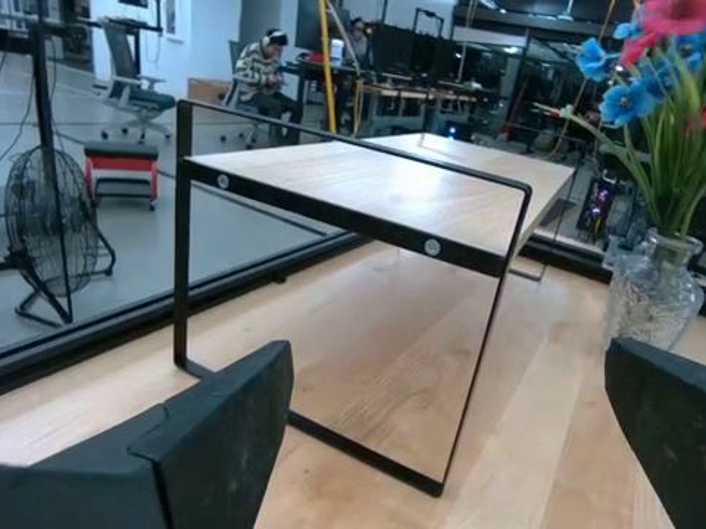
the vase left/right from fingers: 21 cm right
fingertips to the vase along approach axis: 28 cm
